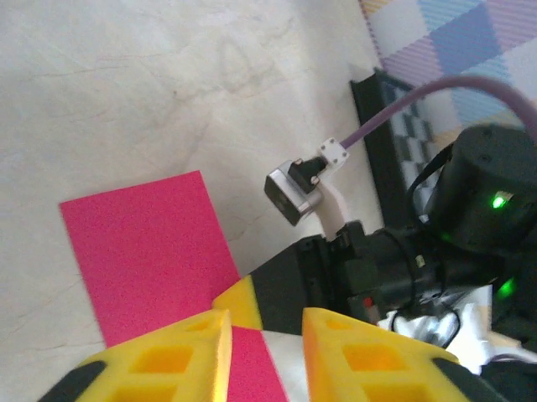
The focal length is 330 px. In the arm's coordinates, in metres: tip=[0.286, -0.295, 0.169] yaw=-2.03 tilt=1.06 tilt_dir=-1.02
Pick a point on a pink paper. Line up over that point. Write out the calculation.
Pink paper: at (153, 257)
Spot straight below the gripper: (93, 329)
Gap right in the image: about 0.027 m
Gap up in the image: about 0.045 m
Image right, in the arm's axes = (cos(yaw), sin(yaw)) = (cos(-2.03), sin(-2.03)) = (-0.443, -0.896)
Image up, in the arm's axes = (-sin(yaw), cos(yaw)) = (0.896, -0.443)
Move = gap right * image right + gap up * image up = 0.027 * (-0.443, -0.896) + 0.045 * (0.896, -0.443) = (0.028, -0.044) m
New position = tip + move = (0.286, -0.295) + (0.028, -0.044) = (0.314, -0.339) m
Distance to move = sqrt(0.028^2 + (-0.044)^2) = 0.052 m
Lined up before moving (within 0.02 m)? 0.052 >= 0.02, so no
